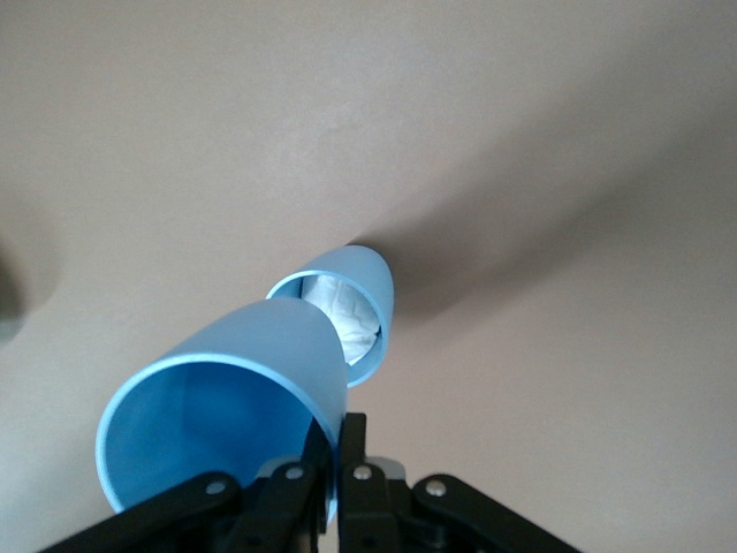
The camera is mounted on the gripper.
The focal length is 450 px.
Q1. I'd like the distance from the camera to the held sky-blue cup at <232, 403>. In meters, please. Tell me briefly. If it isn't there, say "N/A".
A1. In camera coordinates, the held sky-blue cup at <232, 403> has a depth of 0.211 m.

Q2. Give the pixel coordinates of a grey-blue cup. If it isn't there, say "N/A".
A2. <370, 274>

